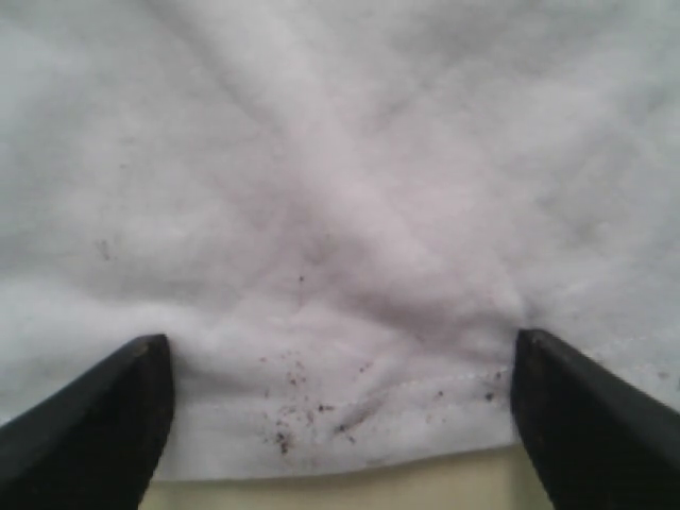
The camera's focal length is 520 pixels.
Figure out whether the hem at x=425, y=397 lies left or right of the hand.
Right
